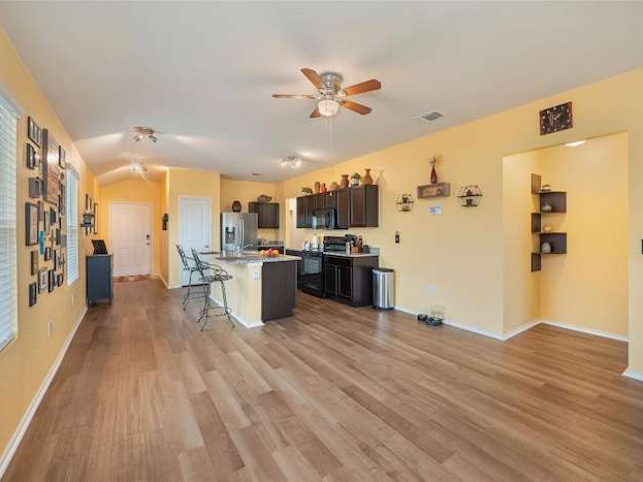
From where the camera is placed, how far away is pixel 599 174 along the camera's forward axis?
378 cm

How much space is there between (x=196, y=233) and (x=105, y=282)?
219 centimetres

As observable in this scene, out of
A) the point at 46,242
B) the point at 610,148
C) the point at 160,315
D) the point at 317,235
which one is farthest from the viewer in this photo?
the point at 317,235

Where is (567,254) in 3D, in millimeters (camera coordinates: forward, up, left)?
(4097, -184, -3367)

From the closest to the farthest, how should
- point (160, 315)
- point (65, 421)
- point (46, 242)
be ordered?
point (65, 421)
point (46, 242)
point (160, 315)

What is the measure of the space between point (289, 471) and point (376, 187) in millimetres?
4392

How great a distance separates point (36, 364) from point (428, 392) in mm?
3077

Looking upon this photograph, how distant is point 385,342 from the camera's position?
3.49 metres

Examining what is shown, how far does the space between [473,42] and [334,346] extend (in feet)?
9.96

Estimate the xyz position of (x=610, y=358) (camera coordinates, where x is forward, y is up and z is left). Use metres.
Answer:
(3.07, -1.21, -2.97)

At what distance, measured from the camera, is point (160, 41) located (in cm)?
209

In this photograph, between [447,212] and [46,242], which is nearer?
[46,242]

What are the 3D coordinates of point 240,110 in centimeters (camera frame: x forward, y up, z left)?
(334, 147, 91)

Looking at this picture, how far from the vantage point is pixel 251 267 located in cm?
406

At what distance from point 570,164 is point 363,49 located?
11.6 feet

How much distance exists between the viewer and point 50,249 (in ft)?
8.72

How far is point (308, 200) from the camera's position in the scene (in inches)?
263

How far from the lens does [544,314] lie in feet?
14.0

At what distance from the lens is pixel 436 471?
64.1 inches

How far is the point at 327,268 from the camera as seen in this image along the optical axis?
5598 millimetres

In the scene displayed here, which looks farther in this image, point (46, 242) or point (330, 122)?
point (330, 122)

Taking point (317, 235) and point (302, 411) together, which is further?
point (317, 235)

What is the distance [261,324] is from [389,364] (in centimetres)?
191
